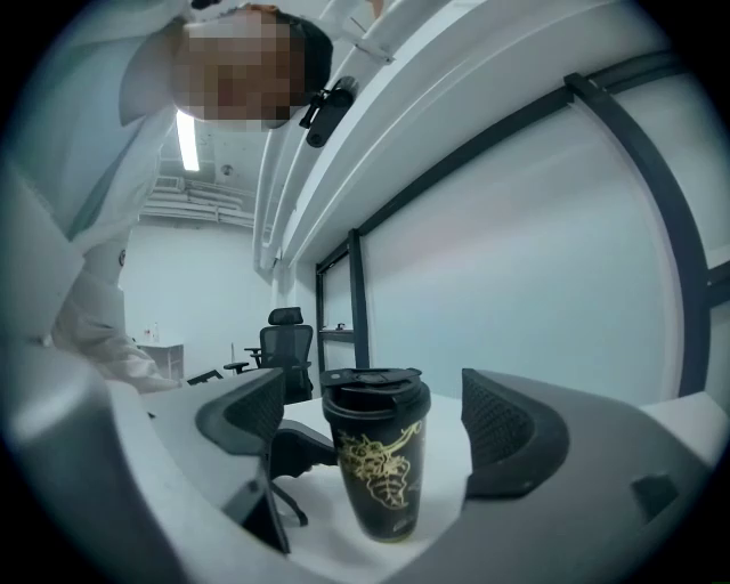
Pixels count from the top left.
Prompt: With the point at x=503, y=295 as zero, what's the depth of the point at x=307, y=244?
Response: Roughly 1.083 metres

Prompt: When you look at this photo, can you tell me which of the two, the point at x=389, y=204 or the point at x=382, y=160, is positioned farther away from the camera that took it?
Response: The point at x=389, y=204

Prompt: Would the point at x=248, y=238 be farther from the viewpoint than the point at x=435, y=170?
Response: Yes

Prompt: Please compute the straight-line distance between the point at x=248, y=238 and the point at x=307, y=244.
Response: Roughly 1.879 metres

Prompt: How far does the camera sit from the point at x=210, y=321?
Response: Roughly 2.123 metres

Prompt: From the point at x=389, y=204, how far is the point at x=503, y=295?
Response: Roughly 0.886 metres

